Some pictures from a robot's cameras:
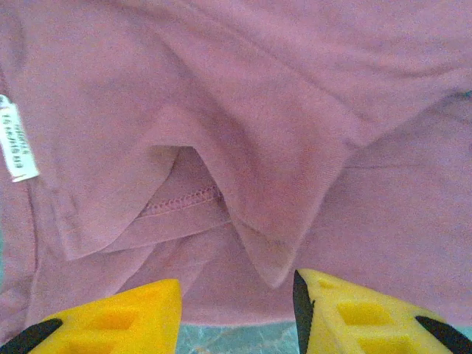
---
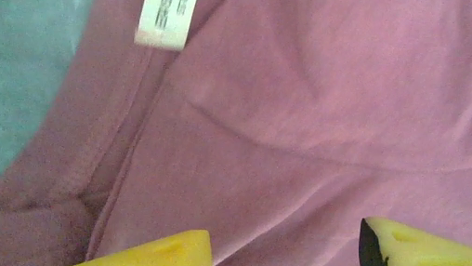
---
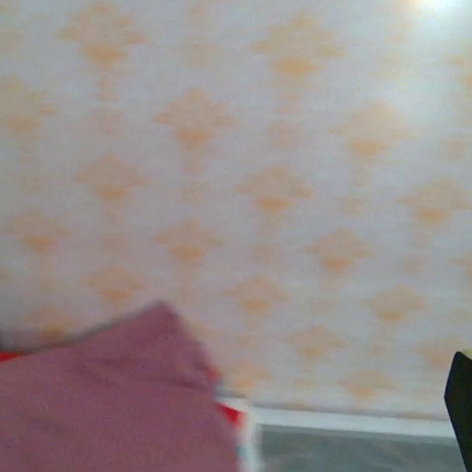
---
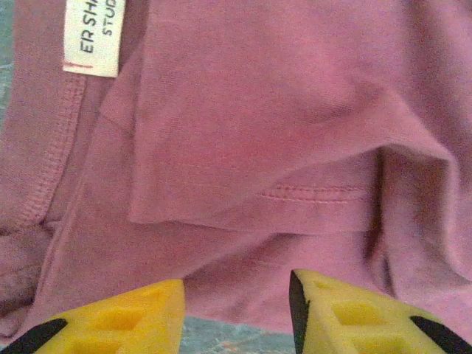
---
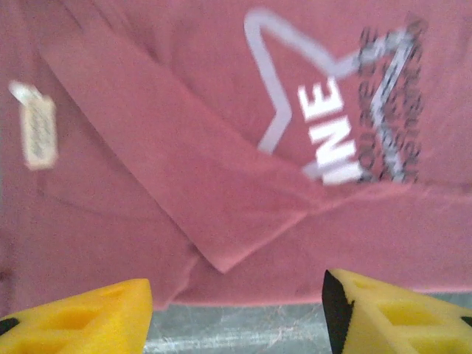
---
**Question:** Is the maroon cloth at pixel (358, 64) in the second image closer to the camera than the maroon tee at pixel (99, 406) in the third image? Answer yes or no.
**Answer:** Yes

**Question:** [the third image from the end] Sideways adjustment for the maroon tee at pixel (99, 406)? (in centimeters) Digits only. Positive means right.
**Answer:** -10.4

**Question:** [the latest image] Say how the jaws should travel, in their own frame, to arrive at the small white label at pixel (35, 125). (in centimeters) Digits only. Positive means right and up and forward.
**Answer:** [-12.0, 2.5, 9.7]

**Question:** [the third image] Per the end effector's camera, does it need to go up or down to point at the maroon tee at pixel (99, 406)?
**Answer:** down

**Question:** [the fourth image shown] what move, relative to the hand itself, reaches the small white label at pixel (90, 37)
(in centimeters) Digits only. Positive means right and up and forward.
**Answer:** [-4.7, 7.2, 3.2]

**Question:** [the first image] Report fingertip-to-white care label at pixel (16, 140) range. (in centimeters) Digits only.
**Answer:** 14.8

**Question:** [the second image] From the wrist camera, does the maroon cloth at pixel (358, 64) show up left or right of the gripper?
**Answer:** right

